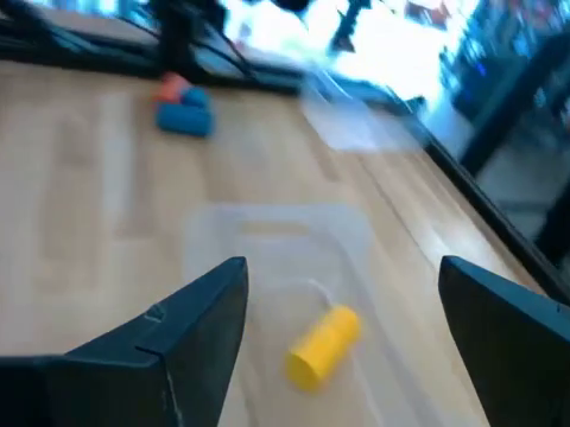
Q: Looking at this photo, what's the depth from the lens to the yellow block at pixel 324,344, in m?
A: 0.269 metres.
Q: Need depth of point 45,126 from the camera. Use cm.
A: 40.2 centimetres.
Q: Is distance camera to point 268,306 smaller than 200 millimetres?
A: No.
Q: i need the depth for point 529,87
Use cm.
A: 141.6 centimetres.
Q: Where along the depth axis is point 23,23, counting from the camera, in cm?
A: 45.3 centimetres.
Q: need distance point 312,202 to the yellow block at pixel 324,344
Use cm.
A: 19.1 centimetres.
